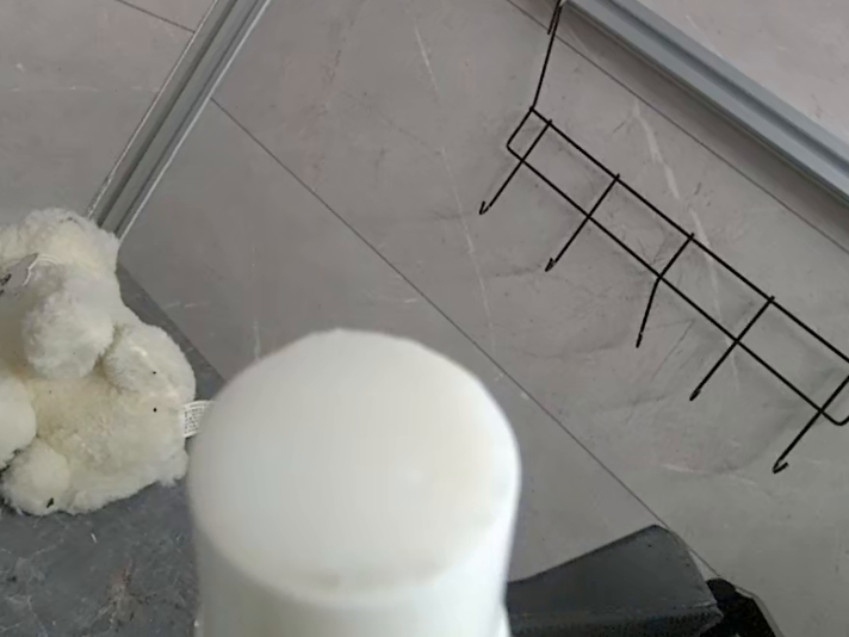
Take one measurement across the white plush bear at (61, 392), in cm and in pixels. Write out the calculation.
Real size ≈ 20.5 cm
Opposite edges: (55, 512), (71, 212)
Size in pixels = √((71 - 55)² + (512 - 212)²) = 300 px
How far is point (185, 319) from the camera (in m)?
0.88
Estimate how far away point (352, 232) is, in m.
0.80
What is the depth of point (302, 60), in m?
0.82
